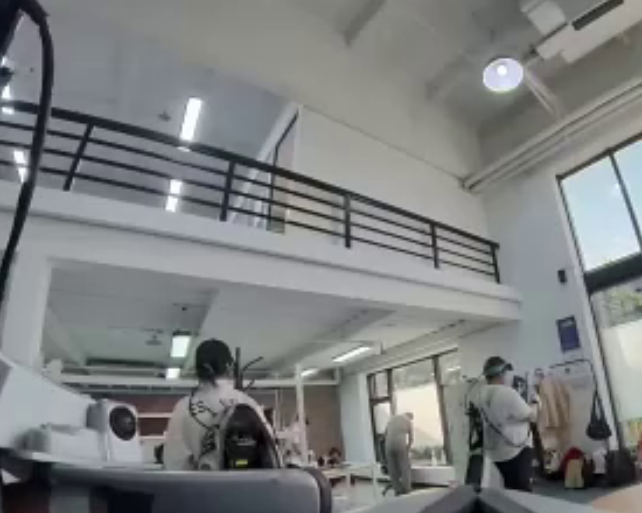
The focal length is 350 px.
the surface at <360, 45> camera distance	4.70 m.
nearer to lens (the surface at <281, 36> / the surface at <559, 248>)	The surface at <559, 248>.
the surface at <285, 246> distance from viewpoint	3.31 m.
the surface at <360, 45> / the surface at <447, 134> distance	1.86 m.
camera-nearest of the surface at <447, 134> and the surface at <360, 236>	The surface at <360, 236>.
depth to the surface at <400, 278>	3.66 m.
